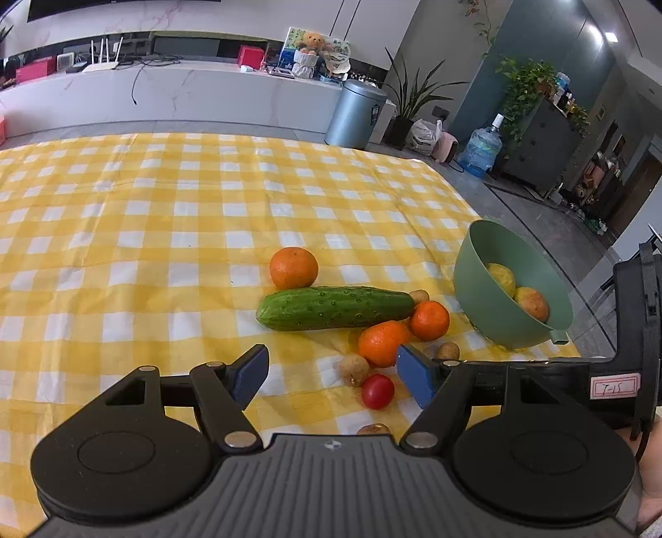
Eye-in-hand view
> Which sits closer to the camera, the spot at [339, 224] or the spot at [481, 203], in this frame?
The spot at [339, 224].
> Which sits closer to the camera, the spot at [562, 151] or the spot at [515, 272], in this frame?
The spot at [515, 272].
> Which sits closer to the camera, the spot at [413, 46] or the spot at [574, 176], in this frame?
The spot at [413, 46].
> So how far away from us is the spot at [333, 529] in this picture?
Around 0.04 m.
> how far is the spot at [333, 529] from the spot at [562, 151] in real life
Around 3.73 m.
